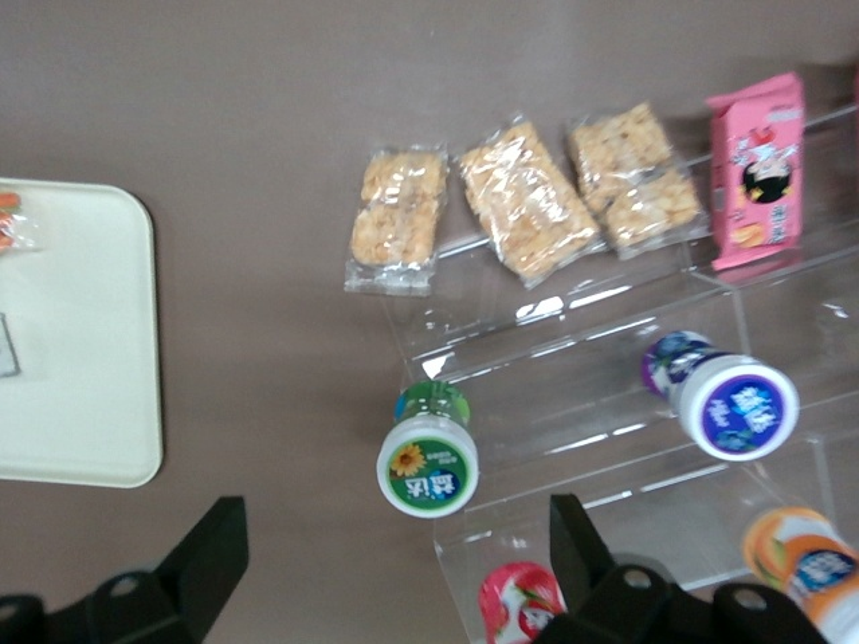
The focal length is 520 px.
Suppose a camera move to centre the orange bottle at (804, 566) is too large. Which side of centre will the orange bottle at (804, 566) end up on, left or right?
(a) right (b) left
b
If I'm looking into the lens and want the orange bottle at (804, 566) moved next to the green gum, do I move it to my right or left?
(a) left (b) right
b
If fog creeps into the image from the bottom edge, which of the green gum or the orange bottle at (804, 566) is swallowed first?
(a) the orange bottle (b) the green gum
a
